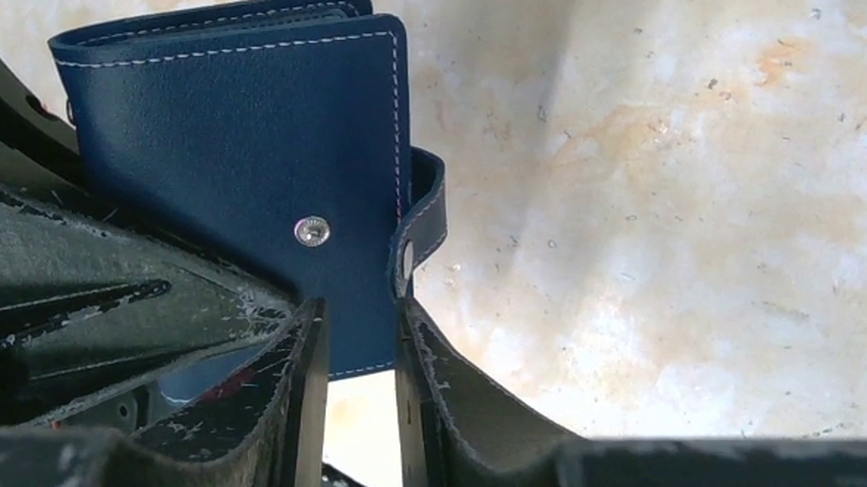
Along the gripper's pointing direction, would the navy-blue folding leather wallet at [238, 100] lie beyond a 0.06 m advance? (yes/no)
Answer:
No.
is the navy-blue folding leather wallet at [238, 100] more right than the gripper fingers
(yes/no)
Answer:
No.
